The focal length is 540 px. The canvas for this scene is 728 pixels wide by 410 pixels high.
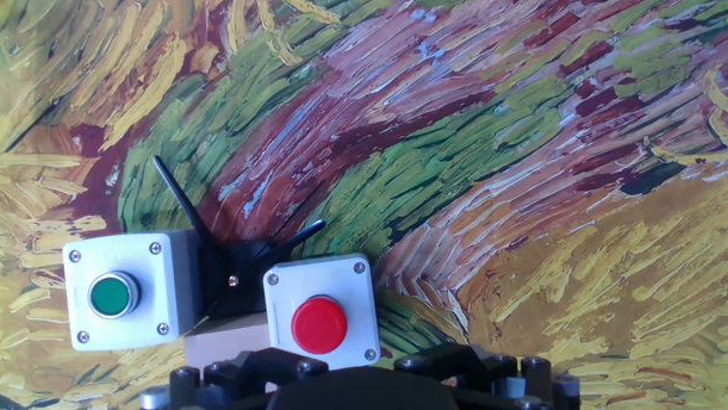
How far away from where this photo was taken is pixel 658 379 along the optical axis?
0.429m

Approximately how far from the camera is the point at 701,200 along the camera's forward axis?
42.7 centimetres

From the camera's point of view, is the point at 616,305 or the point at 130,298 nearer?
the point at 130,298

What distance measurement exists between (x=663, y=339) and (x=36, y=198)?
0.503 m

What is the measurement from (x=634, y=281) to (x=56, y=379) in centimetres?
45.9

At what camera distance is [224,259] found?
1.355 ft

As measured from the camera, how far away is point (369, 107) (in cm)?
42.4

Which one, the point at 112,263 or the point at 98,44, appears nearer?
the point at 112,263

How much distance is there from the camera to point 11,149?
41.8 centimetres

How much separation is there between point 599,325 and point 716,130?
0.181 meters

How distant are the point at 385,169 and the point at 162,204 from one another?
17.6 cm

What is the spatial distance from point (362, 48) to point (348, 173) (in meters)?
0.099

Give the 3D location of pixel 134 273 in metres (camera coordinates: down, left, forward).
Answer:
(0.044, 0.148, 0.351)

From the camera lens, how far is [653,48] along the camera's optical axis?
16.70 inches

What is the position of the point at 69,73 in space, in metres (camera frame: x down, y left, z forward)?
(-0.101, 0.226, 0.418)

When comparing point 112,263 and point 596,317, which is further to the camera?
point 596,317

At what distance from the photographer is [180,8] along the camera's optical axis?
422mm

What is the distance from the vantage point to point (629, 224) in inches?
16.78

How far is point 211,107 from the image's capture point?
42.3 centimetres

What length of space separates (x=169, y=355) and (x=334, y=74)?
25.5 centimetres

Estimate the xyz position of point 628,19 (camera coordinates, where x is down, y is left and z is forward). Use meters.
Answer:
(-0.147, -0.209, 0.424)
